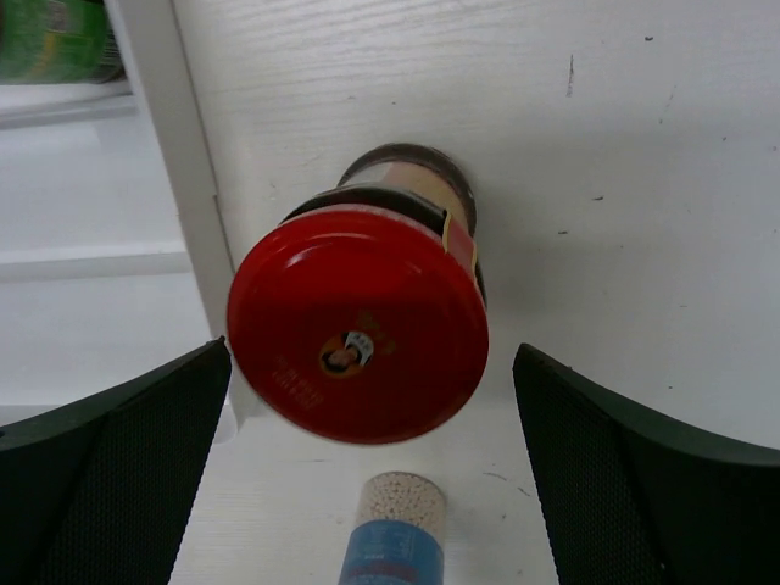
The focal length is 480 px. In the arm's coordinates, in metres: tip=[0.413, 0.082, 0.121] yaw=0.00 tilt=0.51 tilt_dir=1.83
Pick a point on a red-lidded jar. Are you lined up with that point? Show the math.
Red-lidded jar: at (358, 322)
Spot straight below the gripper: (370, 352)
Error right in the image ≈ 0.003 m
Error up in the image ≈ 0.024 m
Image right, in the arm's axes = (cos(yaw), sin(yaw)) = (cos(0.00), sin(0.00)) = (1.000, 0.000)
Image up, in the arm's axes = (-sin(yaw), cos(yaw)) = (0.000, 1.000)
Move = error right * image right + error up * image up = 0.003 * (1.000, 0.000) + 0.024 * (0.000, 1.000) = (0.003, 0.024) m
Target = tip + move = (0.413, 0.082) + (0.003, 0.024) = (0.416, 0.106) m
Length of the move = sqrt(0.003^2 + 0.024^2) = 0.024 m
Lined up (within 0.02 m)? 0.024 >= 0.02, so no
